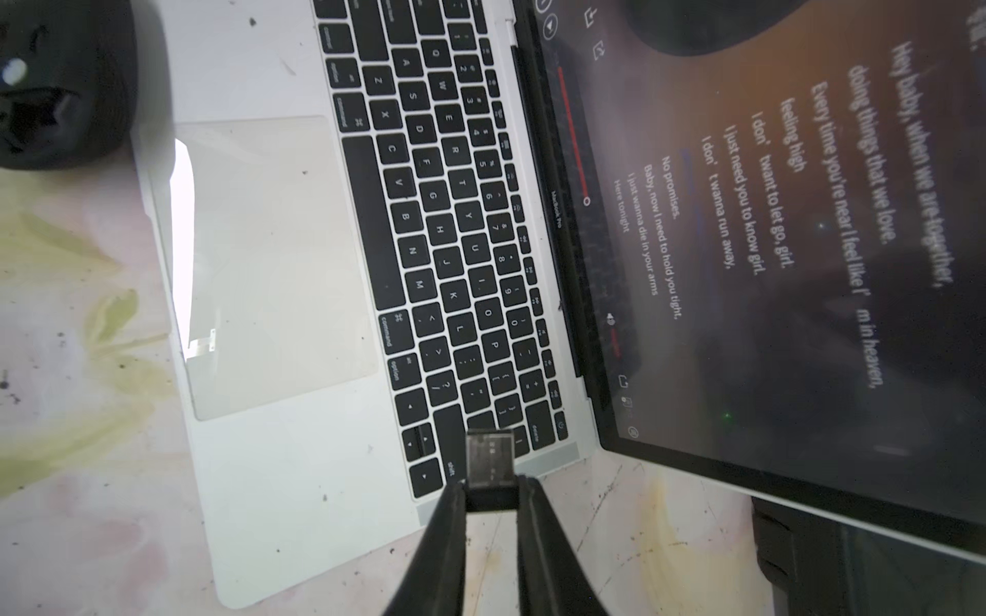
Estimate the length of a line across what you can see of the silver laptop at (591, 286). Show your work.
Physical size ~ 29.9 cm
Edge pixels: (173, 304), (859, 276)
Apparent size = sqrt((859 - 173)**2 + (304 - 276)**2) = 687 px
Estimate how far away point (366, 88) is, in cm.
20.2
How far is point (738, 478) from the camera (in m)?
0.176
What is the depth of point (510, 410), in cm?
21.3
